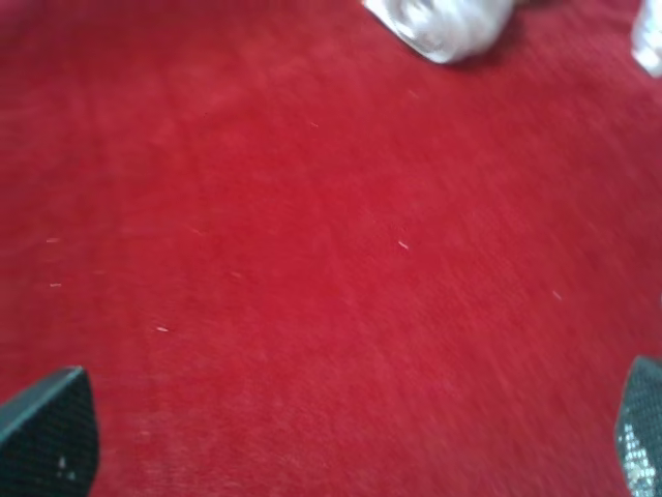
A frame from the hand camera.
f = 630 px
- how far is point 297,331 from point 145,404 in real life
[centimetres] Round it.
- 8 centimetres
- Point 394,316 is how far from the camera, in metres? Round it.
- 0.31 metres
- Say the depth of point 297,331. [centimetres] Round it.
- 31 centimetres
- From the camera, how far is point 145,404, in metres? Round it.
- 0.29 metres
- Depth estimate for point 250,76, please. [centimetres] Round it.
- 41 centimetres
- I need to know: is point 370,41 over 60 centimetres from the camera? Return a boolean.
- false
